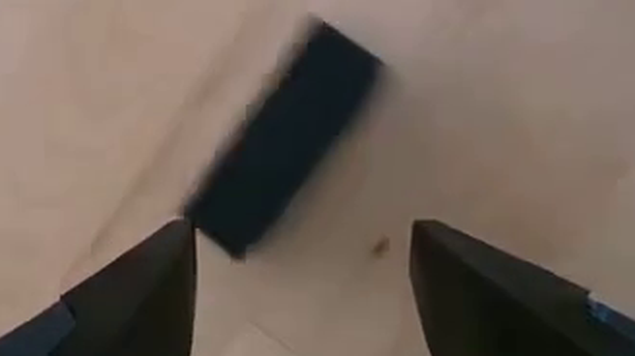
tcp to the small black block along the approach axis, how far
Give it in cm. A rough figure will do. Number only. 4
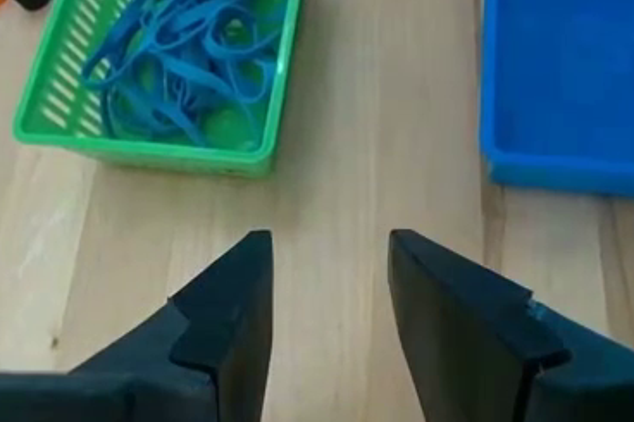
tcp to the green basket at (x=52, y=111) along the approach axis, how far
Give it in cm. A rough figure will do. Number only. 15
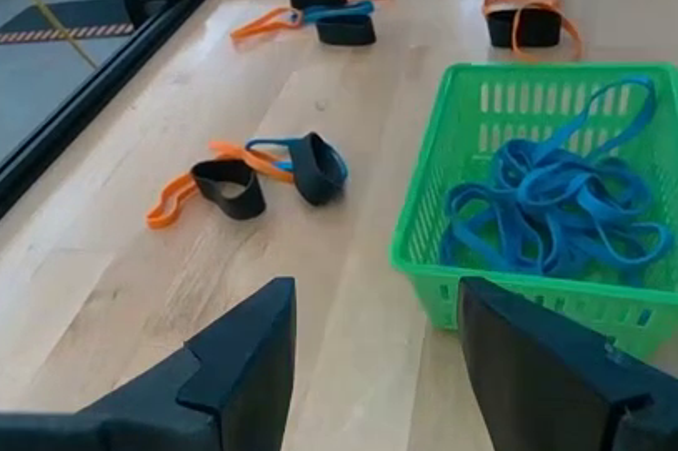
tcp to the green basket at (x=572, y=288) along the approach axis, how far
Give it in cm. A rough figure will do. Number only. 7
